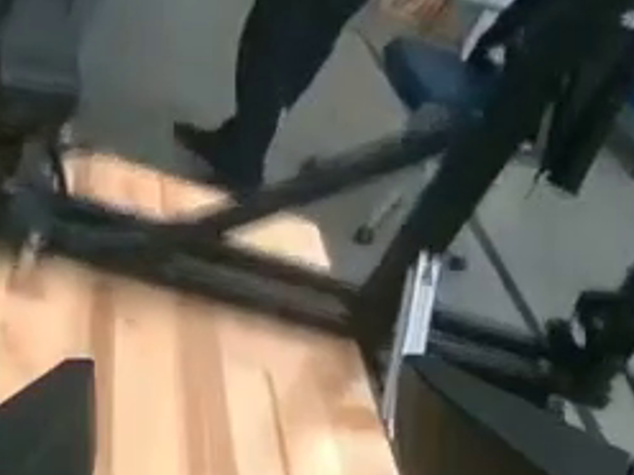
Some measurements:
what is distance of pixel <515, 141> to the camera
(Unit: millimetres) About 667 mm
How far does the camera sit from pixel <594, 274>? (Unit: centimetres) About 353.9 cm
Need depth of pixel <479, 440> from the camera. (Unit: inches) About 3.4 in
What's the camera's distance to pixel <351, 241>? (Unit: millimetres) About 2785 mm
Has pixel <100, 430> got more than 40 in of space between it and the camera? No
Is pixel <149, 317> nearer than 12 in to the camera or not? No
